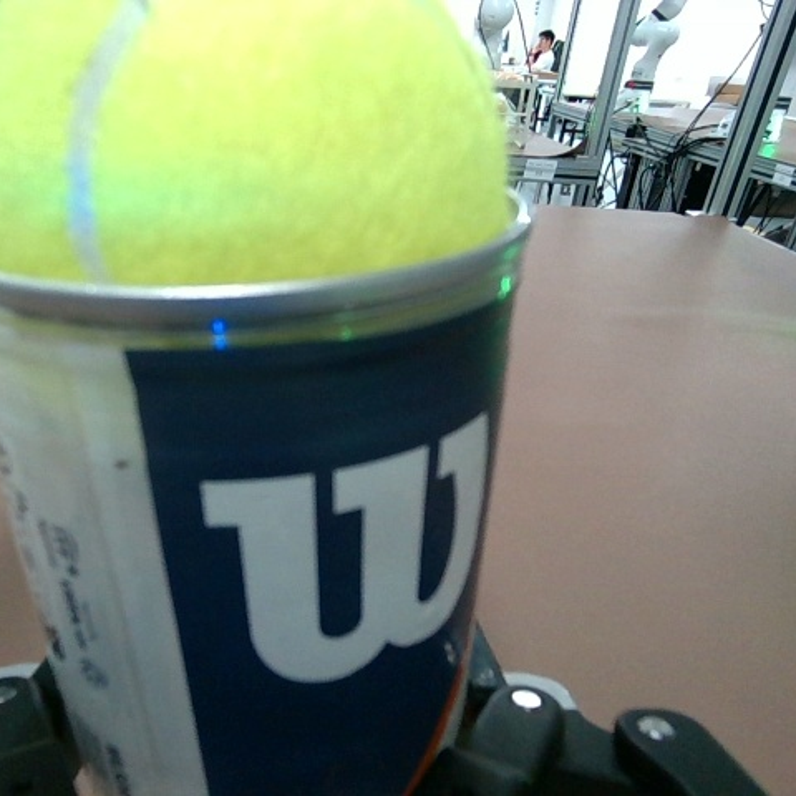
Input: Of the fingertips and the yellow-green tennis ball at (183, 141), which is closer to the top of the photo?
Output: the yellow-green tennis ball at (183, 141)
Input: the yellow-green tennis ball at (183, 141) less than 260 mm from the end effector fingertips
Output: yes
